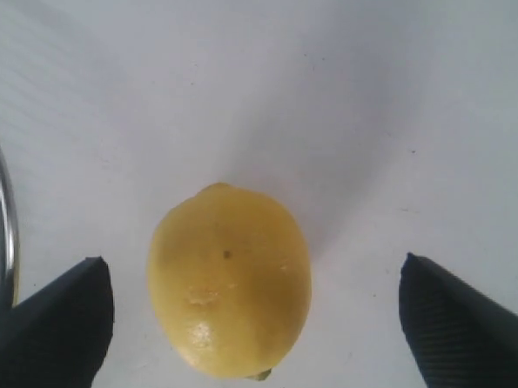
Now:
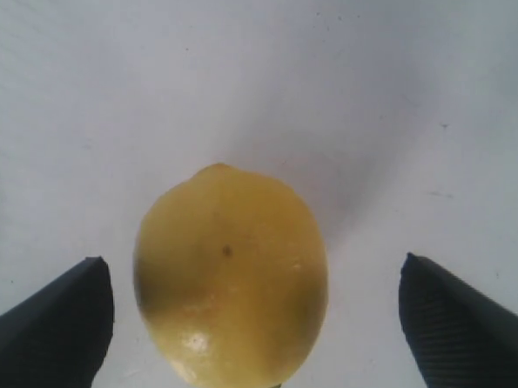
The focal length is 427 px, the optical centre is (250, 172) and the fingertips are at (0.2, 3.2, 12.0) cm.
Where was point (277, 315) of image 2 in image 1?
[268, 307]
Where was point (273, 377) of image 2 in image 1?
[265, 362]
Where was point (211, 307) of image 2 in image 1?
[214, 301]
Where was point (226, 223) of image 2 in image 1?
[226, 232]
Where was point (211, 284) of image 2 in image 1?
[213, 282]
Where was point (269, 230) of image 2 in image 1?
[261, 237]
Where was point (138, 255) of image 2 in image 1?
[150, 260]
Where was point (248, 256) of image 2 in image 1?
[244, 259]
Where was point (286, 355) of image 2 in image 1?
[276, 342]
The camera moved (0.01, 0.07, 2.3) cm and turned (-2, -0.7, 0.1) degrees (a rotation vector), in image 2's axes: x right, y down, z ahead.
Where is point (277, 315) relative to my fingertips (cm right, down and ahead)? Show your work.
In image 1: (268, 307)
Lens distortion: small
Without the rotation = (268, 307) rotated by (2, 0.7, -0.1) degrees = (273, 291)
Shift in y = 291 - 315 = -24 px
Pixels from centre = 291 - 172 = 119 px
Depth = (focal length * move down - pixels from centre * move ahead) / shift = (427 * 0.07 - 119 * 2.3) / (-24) = (29.89 - 273.7) / (-24) = -243.81 / (-24) = 10.2 cm
Right of the camera = (x - centre x) * depth / focal length = (277 - 250) * 10.2 / 427 = 0.6 cm
Down from the camera = (y - centre y) * depth / focal length = (315 - 172) * 10.2 / 427 = 3.4 cm
From the fingertips = (right, down, depth) - fingertips = (0.6, 3.4, 10.2) - (0.2, 3.2, 12.0) = (0.4, 0.2, -1.8) cm
Between the fingers? yes
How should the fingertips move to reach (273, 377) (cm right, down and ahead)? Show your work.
In image 1: (265, 362)
Lens distortion: small
Without the rotation = (265, 362) rotated by (2, 0.7, -0.1) degrees = (270, 344)
Shift in y = 344 - 377 = -33 px
Pixels from centre = 344 - 172 = 172 px
Depth = (focal length * move down - pixels from centre * move ahead) / shift = (427 * 0.07 - 172 * 2.3) / (-33) = (29.89 - 395.6) / (-33) = -365.71 / (-33) = 11.1 cm
Right of the camera = (x - centre x) * depth / focal length = (273 - 250) * 11.1 / 427 = 0.6 cm
Down from the camera = (y - centre y) * depth / focal length = (377 - 172) * 11.1 / 427 = 5.3 cm
From the fingertips = (right, down, depth) - fingertips = (0.6, 5.3, 11.1) - (0.2, 3.2, 12.0) = (0.4, 2.1, -0.9) cm
Between the fingers? maybe
